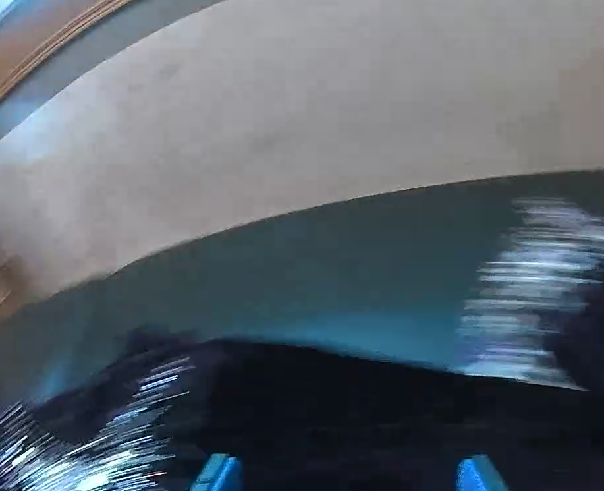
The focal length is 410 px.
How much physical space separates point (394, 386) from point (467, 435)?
56 millimetres

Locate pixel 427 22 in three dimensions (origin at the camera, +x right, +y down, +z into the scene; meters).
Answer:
(0.128, -0.261, 0.394)

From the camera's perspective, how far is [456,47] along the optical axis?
15.99 inches

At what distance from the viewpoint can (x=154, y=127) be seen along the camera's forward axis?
49.5cm

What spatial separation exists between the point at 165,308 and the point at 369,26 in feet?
1.214

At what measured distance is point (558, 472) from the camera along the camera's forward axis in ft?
0.501

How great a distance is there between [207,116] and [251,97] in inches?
2.38

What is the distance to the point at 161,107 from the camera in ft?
1.570

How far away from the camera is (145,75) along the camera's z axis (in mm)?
453

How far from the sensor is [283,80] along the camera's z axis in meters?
0.456

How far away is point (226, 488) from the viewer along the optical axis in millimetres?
92

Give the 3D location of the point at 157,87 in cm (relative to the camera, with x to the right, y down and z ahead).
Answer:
(-18.2, -20.7, 46.4)

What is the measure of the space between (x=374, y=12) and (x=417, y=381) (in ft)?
1.267

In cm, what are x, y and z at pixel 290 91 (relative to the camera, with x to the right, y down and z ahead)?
(-1.7, -18.7, 46.3)

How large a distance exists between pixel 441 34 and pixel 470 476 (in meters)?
0.452

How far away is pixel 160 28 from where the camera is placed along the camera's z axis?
16.41 inches

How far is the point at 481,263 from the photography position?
11.85 inches

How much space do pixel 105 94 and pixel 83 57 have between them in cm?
6.5
